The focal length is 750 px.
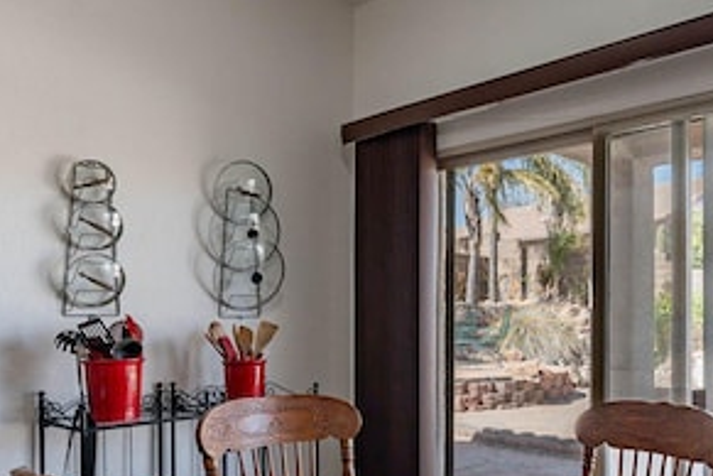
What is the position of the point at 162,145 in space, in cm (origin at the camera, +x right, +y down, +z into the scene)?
(-72, -34, 321)

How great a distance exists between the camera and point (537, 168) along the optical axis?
3080 mm

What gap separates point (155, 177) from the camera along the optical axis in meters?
3.18

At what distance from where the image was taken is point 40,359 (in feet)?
9.35

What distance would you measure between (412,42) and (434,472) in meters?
1.90

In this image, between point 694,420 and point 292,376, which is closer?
point 694,420

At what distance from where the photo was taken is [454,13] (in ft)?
10.7

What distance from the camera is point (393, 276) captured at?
3.32 metres

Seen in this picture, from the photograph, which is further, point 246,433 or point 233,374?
point 233,374

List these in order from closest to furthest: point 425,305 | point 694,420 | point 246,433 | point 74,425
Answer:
point 694,420 → point 246,433 → point 74,425 → point 425,305

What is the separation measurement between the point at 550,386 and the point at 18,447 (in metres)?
1.91

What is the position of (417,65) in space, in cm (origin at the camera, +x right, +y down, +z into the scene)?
(29, -75, 343)

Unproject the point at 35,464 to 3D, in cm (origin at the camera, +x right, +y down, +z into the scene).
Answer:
(-108, 80, 280)

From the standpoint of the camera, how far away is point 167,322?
3148 mm

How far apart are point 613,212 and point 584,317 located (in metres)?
0.42

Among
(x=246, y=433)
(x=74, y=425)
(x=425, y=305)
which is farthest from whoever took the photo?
(x=425, y=305)

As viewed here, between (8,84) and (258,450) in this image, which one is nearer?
(258,450)

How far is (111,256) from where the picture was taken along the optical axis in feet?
9.93

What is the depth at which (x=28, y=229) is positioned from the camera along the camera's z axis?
9.46 ft

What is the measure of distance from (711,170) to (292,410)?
5.13 feet

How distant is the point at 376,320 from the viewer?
134 inches

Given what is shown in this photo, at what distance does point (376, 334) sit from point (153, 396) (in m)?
0.95

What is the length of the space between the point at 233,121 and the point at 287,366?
1075 millimetres
